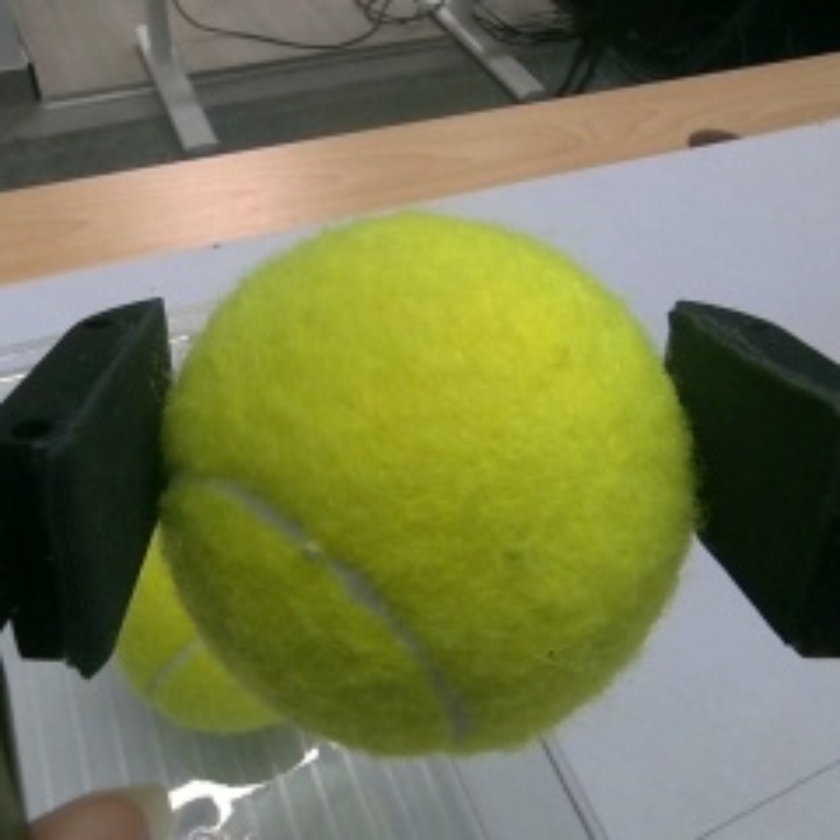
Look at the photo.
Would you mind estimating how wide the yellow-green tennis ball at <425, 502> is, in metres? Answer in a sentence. The yellow-green tennis ball at <425, 502> has a width of 0.066 metres.
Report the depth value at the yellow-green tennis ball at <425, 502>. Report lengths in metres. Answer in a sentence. In this image, the depth of the yellow-green tennis ball at <425, 502> is roughly 0.081 metres.
